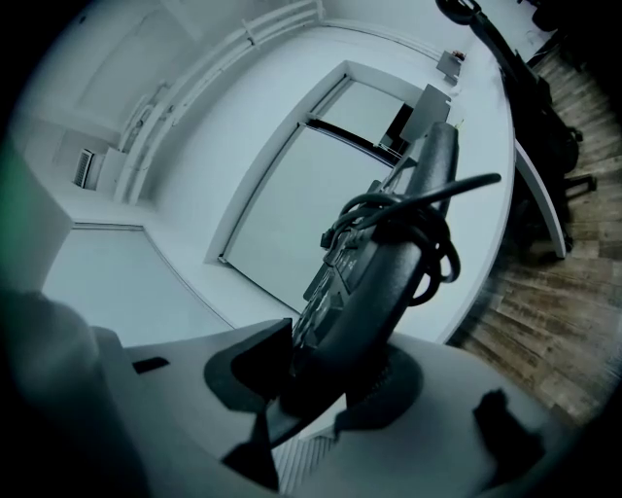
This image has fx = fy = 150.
> What depth would a depth sensor at the camera report for the spot at (x=276, y=263)?
a: 44.9 cm b: 94.4 cm c: 21.3 cm
b
> Tell me the distance from the camera to the spot at (x=190, y=223).
a: 87.1 cm b: 49.9 cm
a
> What's the front-to-back distance from the spot at (x=399, y=283) to the spot at (x=250, y=318), relative to the camera?
a: 116.4 cm b: 63.9 cm c: 212.0 cm
b
> From where this photo was taken, how far away is the spot at (x=366, y=339)?
a: 6.2 cm b: 4.1 cm
a
